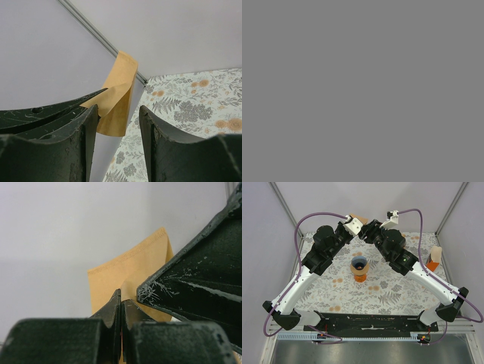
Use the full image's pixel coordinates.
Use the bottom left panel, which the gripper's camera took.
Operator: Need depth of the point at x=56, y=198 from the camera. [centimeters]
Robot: around 44.8 cm
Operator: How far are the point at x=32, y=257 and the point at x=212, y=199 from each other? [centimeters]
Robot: around 82.7 cm
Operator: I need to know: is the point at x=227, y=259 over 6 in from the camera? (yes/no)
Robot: no
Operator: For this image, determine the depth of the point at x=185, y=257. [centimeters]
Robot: around 8.1 cm
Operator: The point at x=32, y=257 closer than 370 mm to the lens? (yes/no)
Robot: no
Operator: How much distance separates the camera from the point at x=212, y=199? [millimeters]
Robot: around 712 mm
